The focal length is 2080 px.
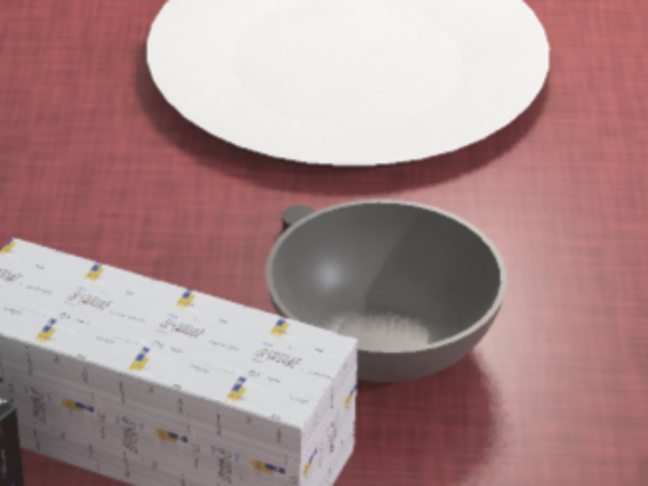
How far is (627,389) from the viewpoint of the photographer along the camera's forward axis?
1.100 meters

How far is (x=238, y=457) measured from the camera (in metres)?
0.991

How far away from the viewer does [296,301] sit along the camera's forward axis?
1121 millimetres

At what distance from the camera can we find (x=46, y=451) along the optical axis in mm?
1047

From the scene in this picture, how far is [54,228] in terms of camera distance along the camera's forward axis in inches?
47.08

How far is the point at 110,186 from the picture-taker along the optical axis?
1.228 meters

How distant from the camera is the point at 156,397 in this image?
98.9 centimetres

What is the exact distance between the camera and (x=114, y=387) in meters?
0.997
